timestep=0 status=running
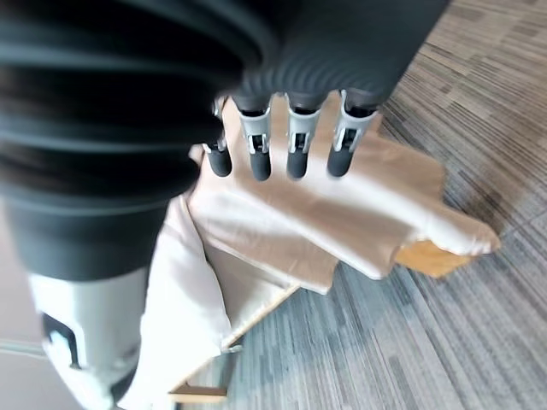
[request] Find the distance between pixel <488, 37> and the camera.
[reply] I'd estimate 66.1 cm.
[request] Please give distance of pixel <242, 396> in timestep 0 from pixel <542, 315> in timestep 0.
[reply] Roughly 98.8 cm in a straight line.
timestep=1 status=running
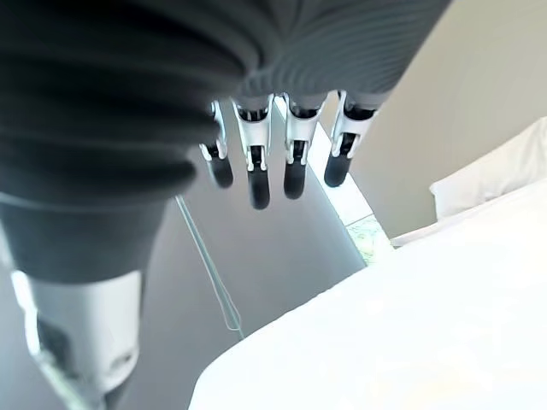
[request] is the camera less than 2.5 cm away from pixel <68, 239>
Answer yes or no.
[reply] no
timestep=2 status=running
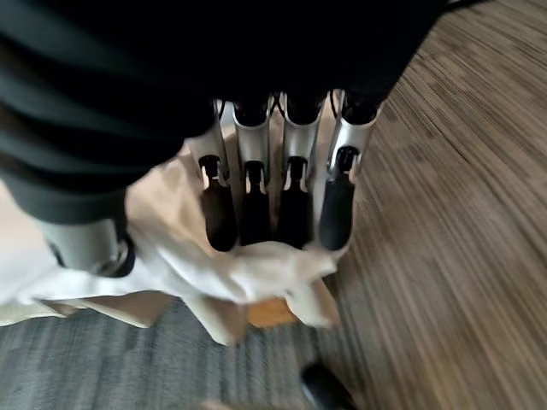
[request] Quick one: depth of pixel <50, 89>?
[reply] About 6.3 cm.
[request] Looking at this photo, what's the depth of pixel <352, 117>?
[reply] It's about 11.0 cm away.
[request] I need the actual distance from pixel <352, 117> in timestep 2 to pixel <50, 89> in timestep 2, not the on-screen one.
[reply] That's roughly 9.9 cm.
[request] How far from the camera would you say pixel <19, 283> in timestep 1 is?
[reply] 6.7 cm from the camera.
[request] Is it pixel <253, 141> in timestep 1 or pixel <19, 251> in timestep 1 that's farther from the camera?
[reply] Pixel <253, 141> in timestep 1 is the more distant one.
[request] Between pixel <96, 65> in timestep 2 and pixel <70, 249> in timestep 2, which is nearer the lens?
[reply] Pixel <96, 65> in timestep 2 is in front.
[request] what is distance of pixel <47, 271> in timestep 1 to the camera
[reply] Around 6.5 cm.
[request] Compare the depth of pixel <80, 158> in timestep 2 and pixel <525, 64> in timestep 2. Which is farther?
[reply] Pixel <525, 64> in timestep 2 is further away.
